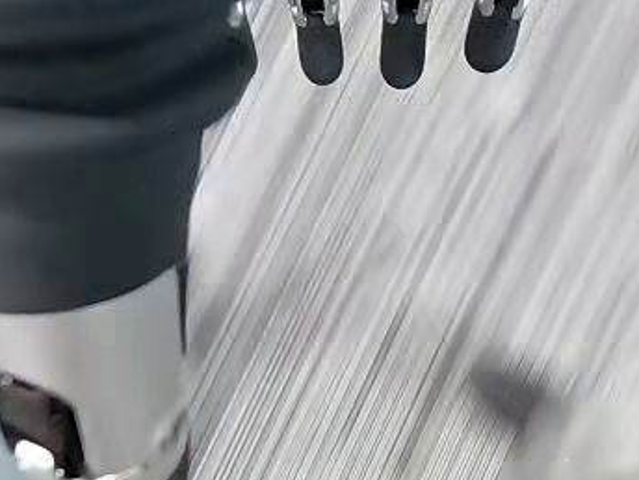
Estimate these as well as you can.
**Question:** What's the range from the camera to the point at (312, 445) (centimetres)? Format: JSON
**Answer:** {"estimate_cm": 58.7}

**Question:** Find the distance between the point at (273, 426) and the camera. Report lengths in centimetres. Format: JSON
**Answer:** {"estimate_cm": 60.6}

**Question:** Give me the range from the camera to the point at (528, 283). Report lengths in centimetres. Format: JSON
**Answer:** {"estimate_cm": 52.5}

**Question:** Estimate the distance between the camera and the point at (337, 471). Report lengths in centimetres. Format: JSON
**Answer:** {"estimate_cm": 57.4}

